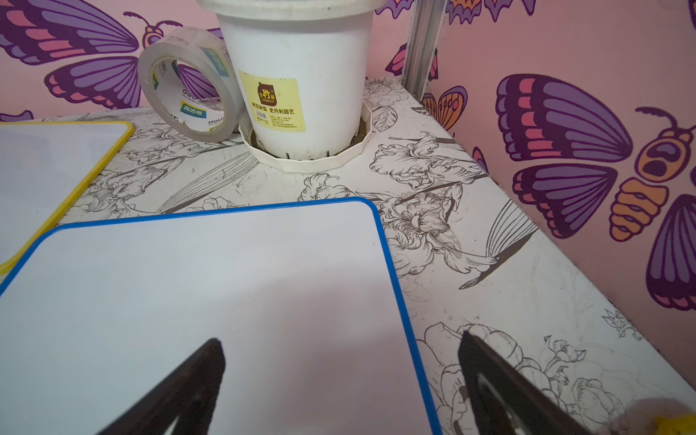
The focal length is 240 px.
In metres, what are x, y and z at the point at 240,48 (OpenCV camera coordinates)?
(-0.083, -0.126, 0.200)

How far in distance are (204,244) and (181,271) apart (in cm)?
2.7

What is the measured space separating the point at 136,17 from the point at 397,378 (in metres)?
0.468

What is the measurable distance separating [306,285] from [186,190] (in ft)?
0.546

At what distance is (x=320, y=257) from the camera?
0.686ft

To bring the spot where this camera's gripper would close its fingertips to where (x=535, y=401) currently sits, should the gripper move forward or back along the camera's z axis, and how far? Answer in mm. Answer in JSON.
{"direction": "back", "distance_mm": 32}

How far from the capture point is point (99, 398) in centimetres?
14.7

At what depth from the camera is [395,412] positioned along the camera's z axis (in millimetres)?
145

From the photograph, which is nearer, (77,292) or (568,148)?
(77,292)

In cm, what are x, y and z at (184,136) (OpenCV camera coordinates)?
(-20.3, -9.2, 31.5)

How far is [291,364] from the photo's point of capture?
6.28 inches

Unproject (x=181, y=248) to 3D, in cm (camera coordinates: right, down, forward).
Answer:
(-14.0, 2.8, 21.2)

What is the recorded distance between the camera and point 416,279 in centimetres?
19.8

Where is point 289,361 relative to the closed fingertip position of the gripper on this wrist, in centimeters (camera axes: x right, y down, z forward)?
(-3.5, 4.0, 6.5)

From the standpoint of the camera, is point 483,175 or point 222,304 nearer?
point 222,304

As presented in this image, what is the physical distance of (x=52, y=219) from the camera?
0.226m

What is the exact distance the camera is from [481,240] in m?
0.223

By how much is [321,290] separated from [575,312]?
193 millimetres

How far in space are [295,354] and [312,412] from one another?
0.104 feet

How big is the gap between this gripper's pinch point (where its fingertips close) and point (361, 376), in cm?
7.7

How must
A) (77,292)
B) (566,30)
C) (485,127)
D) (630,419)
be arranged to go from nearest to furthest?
(630,419)
(77,292)
(566,30)
(485,127)

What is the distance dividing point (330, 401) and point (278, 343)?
48 mm

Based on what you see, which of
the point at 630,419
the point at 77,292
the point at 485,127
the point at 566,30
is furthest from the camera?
the point at 485,127

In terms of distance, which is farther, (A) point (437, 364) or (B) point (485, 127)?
(B) point (485, 127)

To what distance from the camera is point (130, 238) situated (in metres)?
0.218

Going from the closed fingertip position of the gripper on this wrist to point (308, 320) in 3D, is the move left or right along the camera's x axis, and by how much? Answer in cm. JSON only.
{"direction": "left", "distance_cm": 2.5}

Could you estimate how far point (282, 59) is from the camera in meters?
0.197
